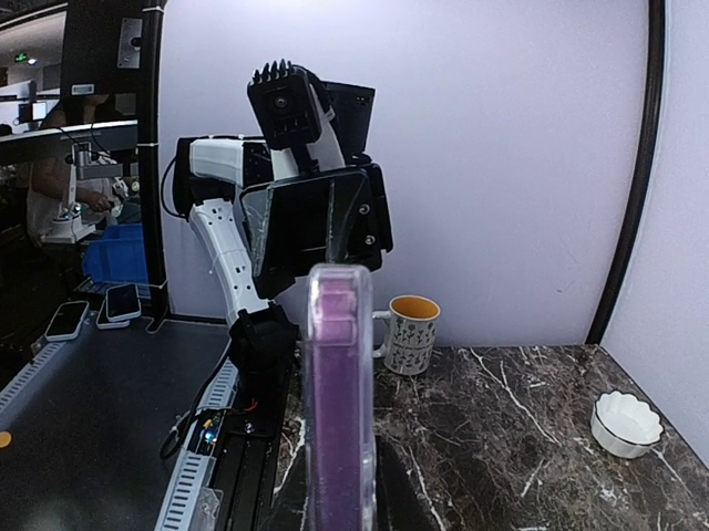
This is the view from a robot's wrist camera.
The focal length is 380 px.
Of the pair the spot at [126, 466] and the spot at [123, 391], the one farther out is the spot at [123, 391].
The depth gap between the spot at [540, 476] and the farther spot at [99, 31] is 0.13 m.
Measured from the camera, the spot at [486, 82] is 0.60 m away.
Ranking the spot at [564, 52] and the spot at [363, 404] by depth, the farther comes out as the spot at [564, 52].
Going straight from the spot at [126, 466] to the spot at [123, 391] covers 0.16 m.
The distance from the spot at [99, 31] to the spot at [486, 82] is 0.77 m.
